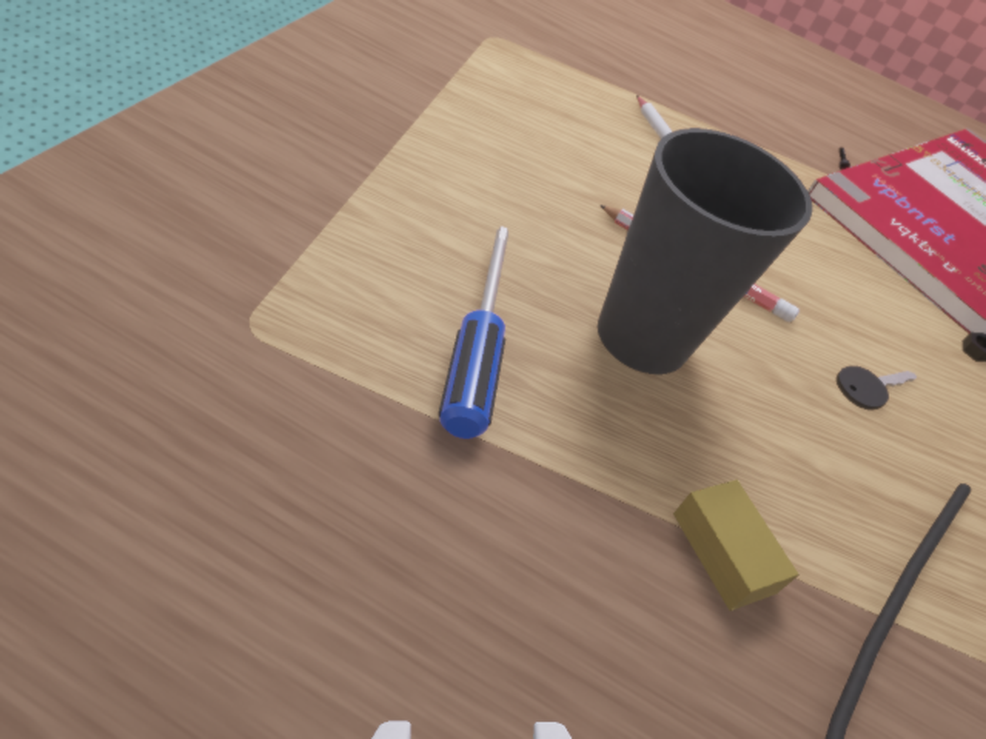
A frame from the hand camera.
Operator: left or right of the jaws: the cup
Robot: Right
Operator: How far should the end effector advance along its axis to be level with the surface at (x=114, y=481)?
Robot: 5.9 inches
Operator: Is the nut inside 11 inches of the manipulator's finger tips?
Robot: No
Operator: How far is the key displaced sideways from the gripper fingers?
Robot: Right 8.2 inches
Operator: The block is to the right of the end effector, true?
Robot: Yes
